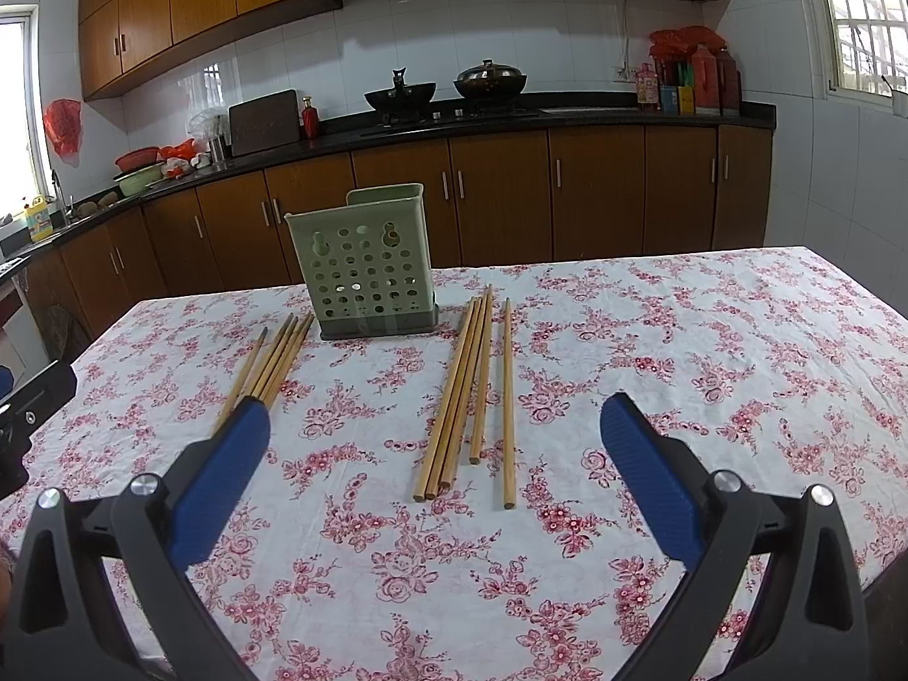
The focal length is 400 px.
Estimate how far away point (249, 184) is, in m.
1.51
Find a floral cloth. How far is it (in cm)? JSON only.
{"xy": [361, 596], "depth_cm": 17.0}
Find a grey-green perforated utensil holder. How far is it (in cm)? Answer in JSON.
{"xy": [365, 260], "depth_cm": 38.1}
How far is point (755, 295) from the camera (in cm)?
38.5
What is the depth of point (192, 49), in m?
1.55
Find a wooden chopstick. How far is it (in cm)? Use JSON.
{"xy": [487, 315], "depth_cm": 42.7}
